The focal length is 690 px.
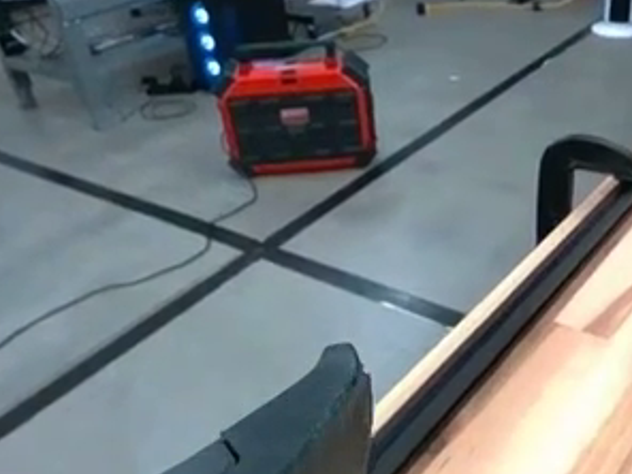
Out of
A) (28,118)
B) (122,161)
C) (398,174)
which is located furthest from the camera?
(28,118)

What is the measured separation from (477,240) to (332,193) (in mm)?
613

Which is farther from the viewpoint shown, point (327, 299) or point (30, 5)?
point (30, 5)

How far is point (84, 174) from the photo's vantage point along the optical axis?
292.1 centimetres

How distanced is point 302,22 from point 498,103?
1.418 m

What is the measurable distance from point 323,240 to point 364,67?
73.4 cm

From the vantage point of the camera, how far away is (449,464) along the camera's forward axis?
0.364m

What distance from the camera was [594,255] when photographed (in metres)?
0.508

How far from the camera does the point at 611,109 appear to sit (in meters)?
2.795

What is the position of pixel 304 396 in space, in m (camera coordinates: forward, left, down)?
(0.088, 0.001, 0.020)

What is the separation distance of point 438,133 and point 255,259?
3.449 feet

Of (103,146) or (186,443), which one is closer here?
(186,443)

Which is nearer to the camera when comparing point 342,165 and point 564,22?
point 342,165

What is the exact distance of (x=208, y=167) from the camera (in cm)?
281.4

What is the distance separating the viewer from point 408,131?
2865 mm

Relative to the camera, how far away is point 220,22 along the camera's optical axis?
130.29 inches

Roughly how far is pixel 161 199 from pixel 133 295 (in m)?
0.588

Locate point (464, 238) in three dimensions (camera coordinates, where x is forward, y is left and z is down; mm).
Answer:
(2134, -469, 3)

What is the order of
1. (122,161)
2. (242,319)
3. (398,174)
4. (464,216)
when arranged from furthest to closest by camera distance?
(122,161)
(398,174)
(464,216)
(242,319)

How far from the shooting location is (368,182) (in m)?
2.537

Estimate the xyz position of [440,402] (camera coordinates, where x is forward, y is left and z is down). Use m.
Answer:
(0.387, -0.072, 0.095)

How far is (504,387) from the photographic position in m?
0.405

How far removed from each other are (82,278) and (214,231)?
41.8 centimetres
